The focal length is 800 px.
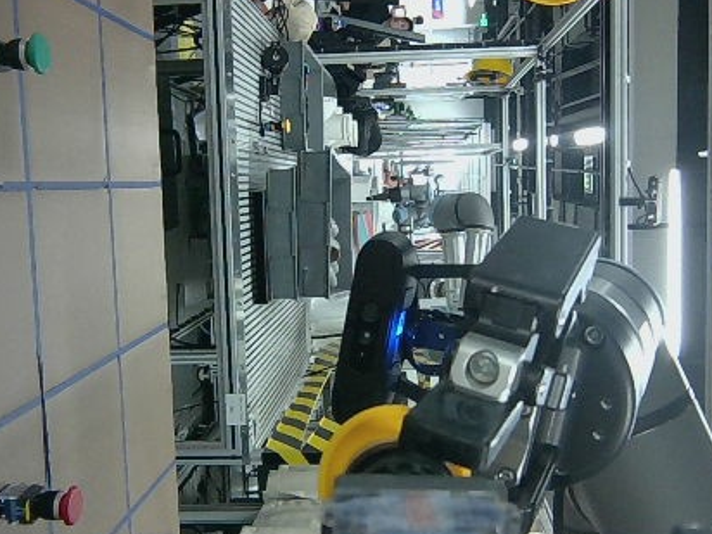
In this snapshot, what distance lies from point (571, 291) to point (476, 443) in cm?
5.7

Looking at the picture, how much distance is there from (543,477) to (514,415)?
0.181 ft

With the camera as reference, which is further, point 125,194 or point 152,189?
point 152,189

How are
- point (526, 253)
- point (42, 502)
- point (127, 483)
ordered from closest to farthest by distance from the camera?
point (526, 253), point (42, 502), point (127, 483)

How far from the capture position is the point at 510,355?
22.7 centimetres

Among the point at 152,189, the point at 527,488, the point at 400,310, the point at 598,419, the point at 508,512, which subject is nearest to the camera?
the point at 508,512

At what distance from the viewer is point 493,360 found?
228 millimetres

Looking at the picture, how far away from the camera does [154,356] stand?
1204 mm

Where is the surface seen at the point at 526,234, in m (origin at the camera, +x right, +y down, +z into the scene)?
(0.056, -0.011, 0.264)

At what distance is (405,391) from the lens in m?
0.359

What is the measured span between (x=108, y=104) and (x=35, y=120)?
202 millimetres

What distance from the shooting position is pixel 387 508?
0.233 m

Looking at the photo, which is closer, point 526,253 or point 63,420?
point 526,253

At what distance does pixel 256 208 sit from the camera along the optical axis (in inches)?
74.12

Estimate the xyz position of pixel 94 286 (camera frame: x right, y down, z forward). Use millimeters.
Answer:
(-327, 24, 1000)

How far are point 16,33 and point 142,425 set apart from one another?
577 mm

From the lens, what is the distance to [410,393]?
36.0cm

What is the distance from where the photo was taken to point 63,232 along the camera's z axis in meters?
0.916

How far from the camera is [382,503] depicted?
23.5cm

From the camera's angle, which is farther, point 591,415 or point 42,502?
point 42,502

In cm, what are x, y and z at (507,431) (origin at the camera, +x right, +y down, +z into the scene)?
(4.3, 4.6, 22.6)

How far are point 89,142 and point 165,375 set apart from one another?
417mm

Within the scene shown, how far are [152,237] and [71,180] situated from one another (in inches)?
10.62
